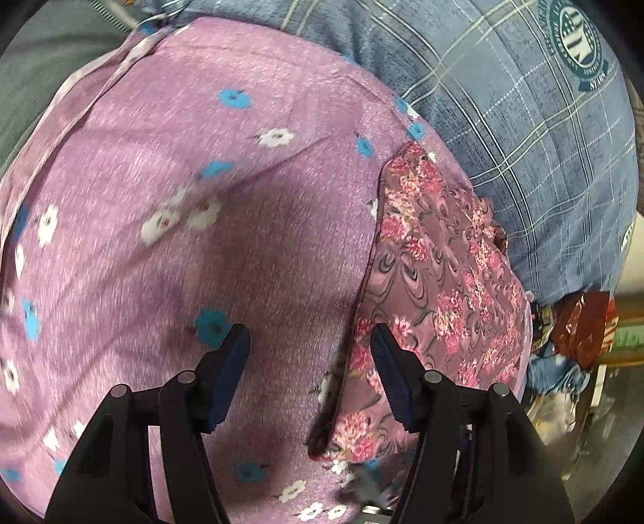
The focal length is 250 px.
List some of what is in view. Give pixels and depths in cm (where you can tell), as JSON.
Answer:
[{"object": "small garment", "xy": [439, 306]}, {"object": "blue plaid bedding", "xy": [523, 121]}, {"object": "lilac flowered cloth", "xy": [169, 242], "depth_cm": 11.3}]

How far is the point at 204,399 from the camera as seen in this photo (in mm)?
64

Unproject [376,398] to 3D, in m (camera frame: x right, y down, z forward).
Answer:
(0.039, 0.081, 0.132)

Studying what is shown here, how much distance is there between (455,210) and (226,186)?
0.23 m

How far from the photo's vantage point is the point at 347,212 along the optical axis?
165 mm

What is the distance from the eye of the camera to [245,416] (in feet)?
0.39

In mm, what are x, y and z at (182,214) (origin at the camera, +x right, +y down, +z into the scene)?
(-68, -26, 117)

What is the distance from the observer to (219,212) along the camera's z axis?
0.13 m

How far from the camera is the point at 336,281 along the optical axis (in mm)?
155

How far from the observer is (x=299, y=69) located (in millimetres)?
147

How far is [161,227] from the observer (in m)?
0.11

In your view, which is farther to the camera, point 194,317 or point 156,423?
point 194,317

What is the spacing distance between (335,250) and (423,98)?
0.16 metres

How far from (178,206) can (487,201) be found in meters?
0.31

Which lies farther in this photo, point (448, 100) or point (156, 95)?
point (448, 100)

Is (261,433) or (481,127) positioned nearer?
(261,433)

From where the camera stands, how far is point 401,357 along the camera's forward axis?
8.6 centimetres

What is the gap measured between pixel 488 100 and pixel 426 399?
24.8 cm
